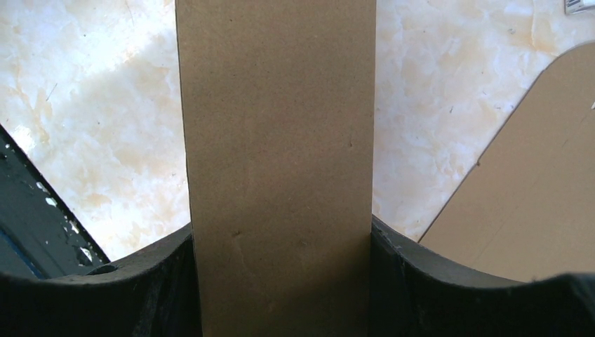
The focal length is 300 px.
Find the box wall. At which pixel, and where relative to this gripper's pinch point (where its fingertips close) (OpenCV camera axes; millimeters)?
[281, 161], offset (-1, -23, -51)

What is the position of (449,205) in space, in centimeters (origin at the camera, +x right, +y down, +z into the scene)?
(14.7, 3.4, 29.2)

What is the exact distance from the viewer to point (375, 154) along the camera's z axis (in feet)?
0.94

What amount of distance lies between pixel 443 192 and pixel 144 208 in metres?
0.29

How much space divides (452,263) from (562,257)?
31.6 centimetres

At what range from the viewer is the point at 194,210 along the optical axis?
3.93 inches

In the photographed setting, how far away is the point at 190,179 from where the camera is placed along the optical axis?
0.322ft

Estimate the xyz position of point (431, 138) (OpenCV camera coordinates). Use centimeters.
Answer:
(12.5, -3.0, 28.3)

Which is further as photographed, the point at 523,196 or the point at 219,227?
the point at 523,196

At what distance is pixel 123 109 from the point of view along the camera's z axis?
27.9cm

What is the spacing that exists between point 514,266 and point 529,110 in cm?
15.3

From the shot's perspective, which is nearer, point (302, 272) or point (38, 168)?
point (302, 272)

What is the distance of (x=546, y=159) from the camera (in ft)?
0.93

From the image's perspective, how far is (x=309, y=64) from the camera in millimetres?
94

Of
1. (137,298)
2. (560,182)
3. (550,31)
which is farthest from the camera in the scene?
(560,182)

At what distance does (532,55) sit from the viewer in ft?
0.88

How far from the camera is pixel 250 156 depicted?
0.10m

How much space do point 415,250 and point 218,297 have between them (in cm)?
6.6
